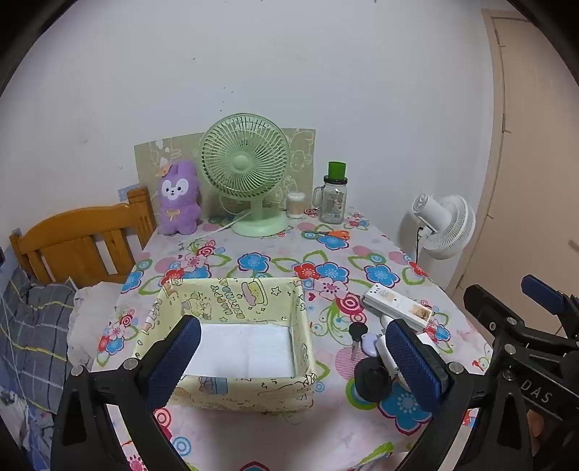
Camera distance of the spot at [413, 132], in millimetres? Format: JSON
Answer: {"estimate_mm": 700}
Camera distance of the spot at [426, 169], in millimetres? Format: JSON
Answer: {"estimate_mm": 801}
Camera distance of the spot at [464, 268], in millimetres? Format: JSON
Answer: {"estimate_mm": 1115}
